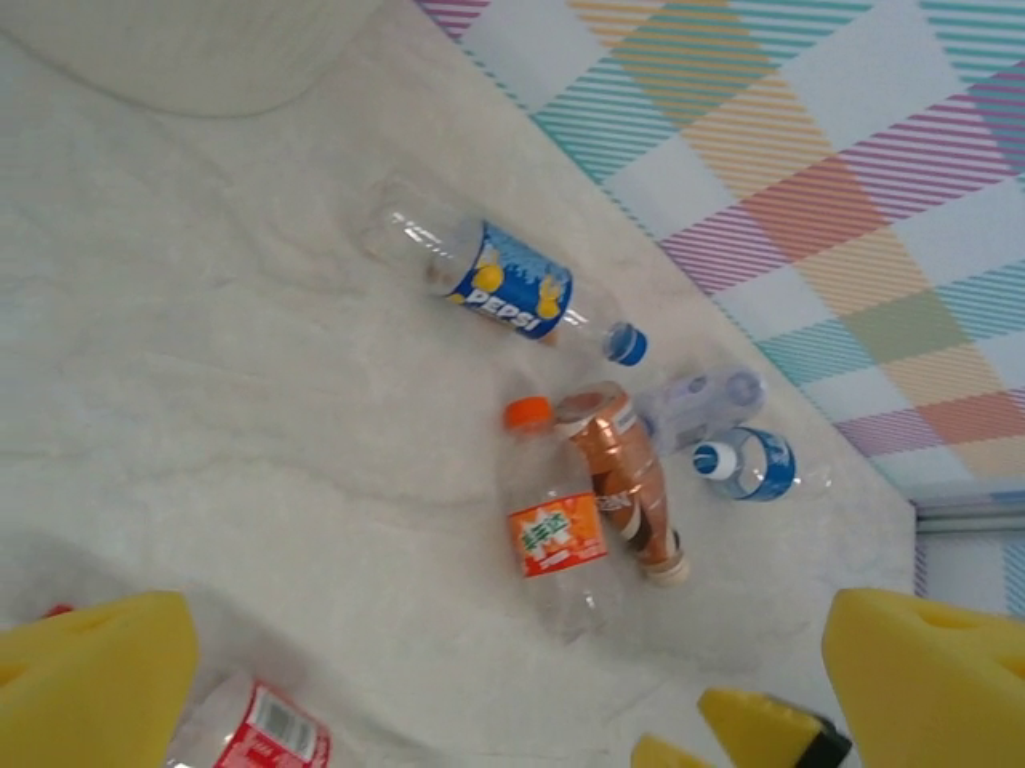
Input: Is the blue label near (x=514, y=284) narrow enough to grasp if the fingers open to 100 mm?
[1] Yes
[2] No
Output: 1
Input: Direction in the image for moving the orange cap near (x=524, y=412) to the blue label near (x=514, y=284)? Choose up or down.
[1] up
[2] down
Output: 1
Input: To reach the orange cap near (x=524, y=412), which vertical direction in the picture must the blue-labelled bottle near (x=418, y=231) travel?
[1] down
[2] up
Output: 1
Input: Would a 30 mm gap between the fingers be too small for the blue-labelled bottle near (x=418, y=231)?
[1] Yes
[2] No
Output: 1
